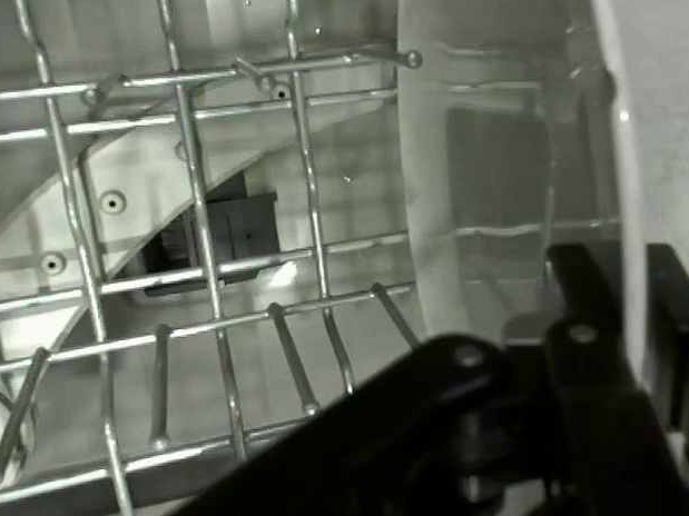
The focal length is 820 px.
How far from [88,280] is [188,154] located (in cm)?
5.8

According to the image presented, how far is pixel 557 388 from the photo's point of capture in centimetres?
10.5

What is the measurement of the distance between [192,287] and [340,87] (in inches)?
3.92

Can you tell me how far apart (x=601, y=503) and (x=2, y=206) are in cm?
29.4

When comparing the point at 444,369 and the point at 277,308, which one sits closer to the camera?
the point at 444,369

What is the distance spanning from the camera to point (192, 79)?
1.010ft

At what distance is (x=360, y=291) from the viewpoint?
1.102 feet

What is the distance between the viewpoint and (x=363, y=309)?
1.123 feet

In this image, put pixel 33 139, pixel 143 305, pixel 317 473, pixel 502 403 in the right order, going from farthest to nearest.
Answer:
pixel 143 305, pixel 33 139, pixel 502 403, pixel 317 473

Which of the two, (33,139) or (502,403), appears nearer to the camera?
(502,403)

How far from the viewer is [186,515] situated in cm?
9.4

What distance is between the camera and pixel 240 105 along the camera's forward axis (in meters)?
0.323

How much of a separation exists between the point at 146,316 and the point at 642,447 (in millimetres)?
274

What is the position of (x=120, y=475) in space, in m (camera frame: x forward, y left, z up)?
(0.302, 0.076, -0.075)

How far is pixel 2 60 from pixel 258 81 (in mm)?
437

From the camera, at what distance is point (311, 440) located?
104 mm

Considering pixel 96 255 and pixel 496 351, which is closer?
pixel 496 351

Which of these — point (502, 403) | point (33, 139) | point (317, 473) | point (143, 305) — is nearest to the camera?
point (317, 473)

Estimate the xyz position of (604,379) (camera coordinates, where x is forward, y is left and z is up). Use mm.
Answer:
(110, -36, -17)

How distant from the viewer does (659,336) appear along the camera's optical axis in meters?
0.144

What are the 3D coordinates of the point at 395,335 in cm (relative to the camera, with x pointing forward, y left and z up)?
(34.4, -2.2, -3.2)

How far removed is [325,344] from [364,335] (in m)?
0.016

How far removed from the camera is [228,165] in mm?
336
